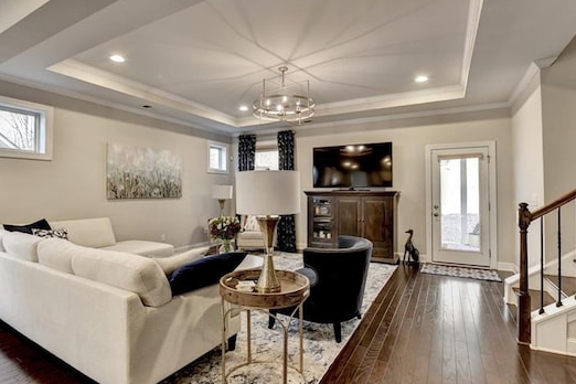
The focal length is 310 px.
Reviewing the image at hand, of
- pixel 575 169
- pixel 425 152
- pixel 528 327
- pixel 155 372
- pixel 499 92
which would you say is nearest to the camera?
pixel 155 372

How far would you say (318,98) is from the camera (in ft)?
17.7

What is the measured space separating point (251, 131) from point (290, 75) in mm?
3140

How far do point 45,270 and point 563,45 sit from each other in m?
4.88

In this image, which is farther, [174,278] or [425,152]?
[425,152]

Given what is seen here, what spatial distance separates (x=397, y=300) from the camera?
3734mm

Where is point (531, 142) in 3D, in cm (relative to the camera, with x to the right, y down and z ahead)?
(298, -61, 386)

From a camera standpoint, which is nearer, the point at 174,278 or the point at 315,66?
the point at 174,278

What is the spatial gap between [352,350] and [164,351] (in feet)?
4.91

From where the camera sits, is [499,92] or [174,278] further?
[499,92]

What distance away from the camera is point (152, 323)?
5.95 feet

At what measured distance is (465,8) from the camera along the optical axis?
268 cm

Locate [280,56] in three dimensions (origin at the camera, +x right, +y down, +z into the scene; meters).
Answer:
(-0.09, -1.60, 3.59)

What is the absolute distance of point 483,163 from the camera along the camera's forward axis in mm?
5191

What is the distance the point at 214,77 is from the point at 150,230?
2.97 metres

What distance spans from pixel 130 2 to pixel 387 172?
475 cm

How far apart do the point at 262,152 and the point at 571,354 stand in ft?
19.8

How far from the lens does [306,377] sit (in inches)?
85.4

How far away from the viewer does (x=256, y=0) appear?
250 centimetres

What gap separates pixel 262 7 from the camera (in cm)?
259

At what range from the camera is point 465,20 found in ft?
9.42

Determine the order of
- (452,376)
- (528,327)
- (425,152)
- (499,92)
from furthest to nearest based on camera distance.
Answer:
(425,152) > (499,92) > (528,327) > (452,376)

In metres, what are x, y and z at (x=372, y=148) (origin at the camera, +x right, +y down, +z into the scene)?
(1.59, -0.84, 5.88)
